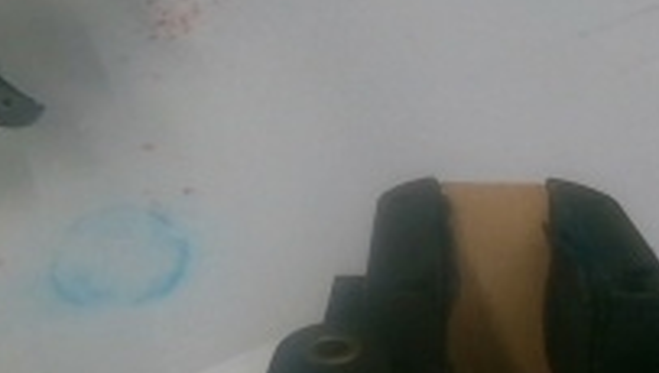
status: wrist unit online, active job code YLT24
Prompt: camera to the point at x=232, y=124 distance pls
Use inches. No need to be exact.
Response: ~12 in

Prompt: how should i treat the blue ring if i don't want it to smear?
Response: avoid touching or rubbing it

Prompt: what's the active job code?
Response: the active job code is YLT24.

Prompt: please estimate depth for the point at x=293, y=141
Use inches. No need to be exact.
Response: ~12 in

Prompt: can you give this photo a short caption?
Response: gripper over a stained white surface

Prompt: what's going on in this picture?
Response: a black gripper with a tan strip between its dark sides is over a whitish surface that has a faint blue ring, some reddish specks and part of a dark object at the left edge.

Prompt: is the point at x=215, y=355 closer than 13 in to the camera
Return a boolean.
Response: true

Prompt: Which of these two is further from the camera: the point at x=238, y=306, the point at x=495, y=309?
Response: the point at x=238, y=306

